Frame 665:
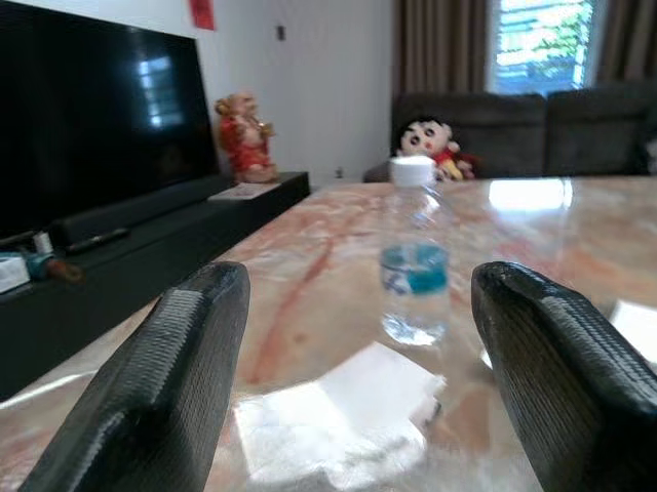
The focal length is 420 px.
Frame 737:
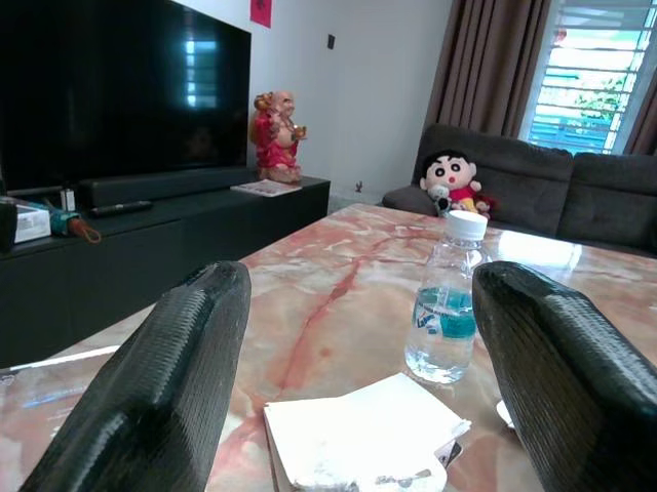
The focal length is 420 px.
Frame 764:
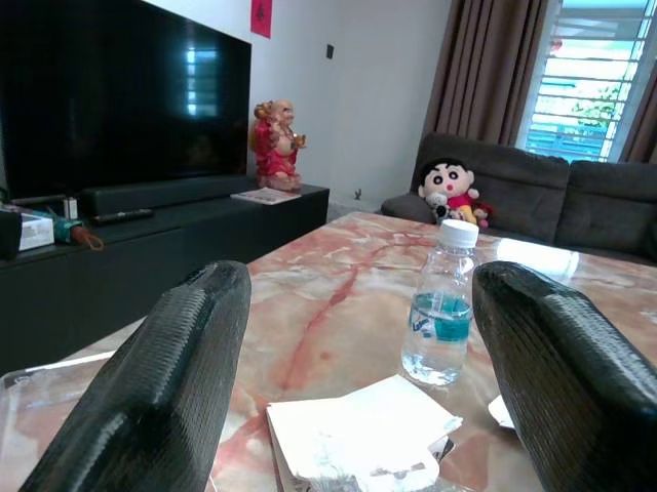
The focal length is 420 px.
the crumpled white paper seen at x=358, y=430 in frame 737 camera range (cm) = 25.0
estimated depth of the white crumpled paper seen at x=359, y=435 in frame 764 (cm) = 25.5
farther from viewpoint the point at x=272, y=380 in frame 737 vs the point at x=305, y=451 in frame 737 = point at x=272, y=380 in frame 737
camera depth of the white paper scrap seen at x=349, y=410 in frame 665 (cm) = 22.4
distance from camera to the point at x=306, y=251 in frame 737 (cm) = 60.0
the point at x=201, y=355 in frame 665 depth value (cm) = 6.6
